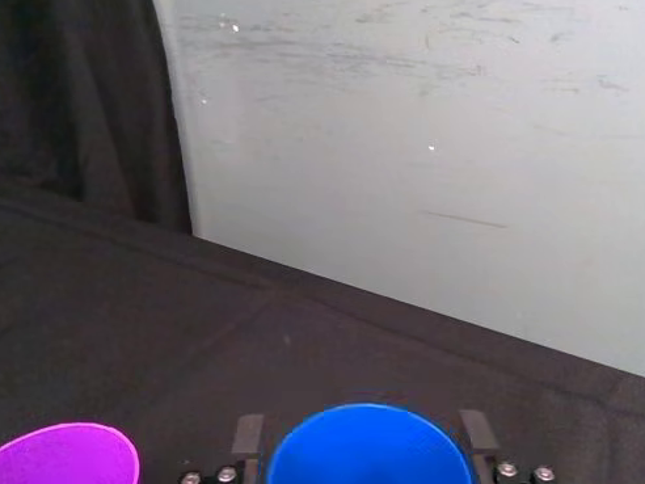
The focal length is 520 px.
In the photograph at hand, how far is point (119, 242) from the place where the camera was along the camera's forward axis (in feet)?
1.79

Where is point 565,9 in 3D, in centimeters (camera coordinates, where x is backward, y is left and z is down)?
(-53.7, -25.0, -23.8)

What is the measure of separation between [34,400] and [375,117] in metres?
0.53

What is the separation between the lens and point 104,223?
59.0 cm

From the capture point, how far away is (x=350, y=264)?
2.704 feet

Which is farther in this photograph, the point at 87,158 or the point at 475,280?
the point at 87,158

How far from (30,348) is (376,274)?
51.9 cm

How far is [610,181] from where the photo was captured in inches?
22.38

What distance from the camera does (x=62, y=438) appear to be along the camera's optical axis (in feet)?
0.65

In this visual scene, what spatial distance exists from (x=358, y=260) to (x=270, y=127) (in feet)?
0.81

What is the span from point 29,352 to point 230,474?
0.965ft

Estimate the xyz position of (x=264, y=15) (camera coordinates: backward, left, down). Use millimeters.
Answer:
(-744, 82, -318)

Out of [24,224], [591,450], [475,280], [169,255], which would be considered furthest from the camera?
[475,280]

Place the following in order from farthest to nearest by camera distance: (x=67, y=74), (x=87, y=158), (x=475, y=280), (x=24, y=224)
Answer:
(x=87, y=158)
(x=67, y=74)
(x=475, y=280)
(x=24, y=224)

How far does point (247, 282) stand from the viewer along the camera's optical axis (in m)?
0.46

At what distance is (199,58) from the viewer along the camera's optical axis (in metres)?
0.84

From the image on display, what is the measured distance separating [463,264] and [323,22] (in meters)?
0.37

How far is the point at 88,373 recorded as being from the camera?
354mm

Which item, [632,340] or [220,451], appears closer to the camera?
[220,451]

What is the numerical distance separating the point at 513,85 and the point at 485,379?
38.6cm

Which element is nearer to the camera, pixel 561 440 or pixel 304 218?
pixel 561 440

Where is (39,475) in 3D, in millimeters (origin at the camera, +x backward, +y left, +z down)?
(-197, 111, 91)

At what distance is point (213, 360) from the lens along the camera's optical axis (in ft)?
1.19
